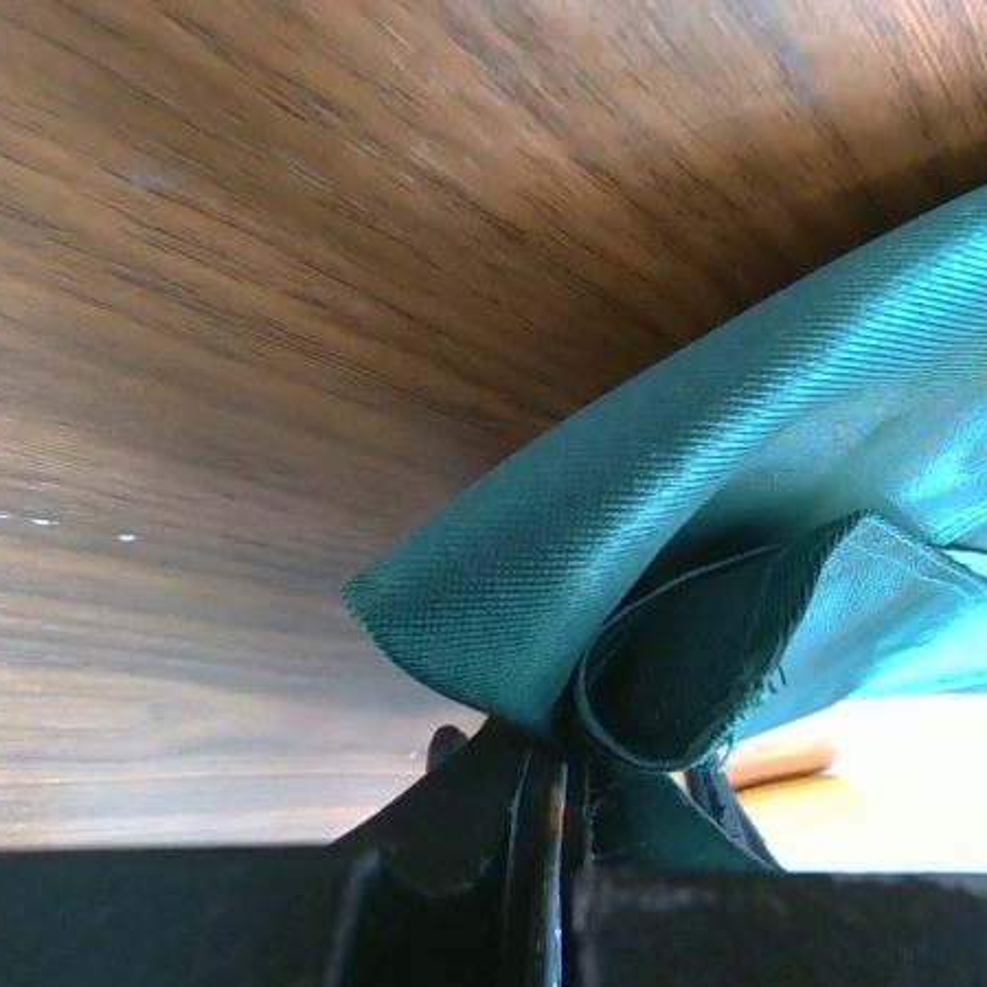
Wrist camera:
Measured from the camera, the green cloth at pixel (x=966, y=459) is 15cm away.
Taken left-right from the claw, the green cloth is located 7cm right.
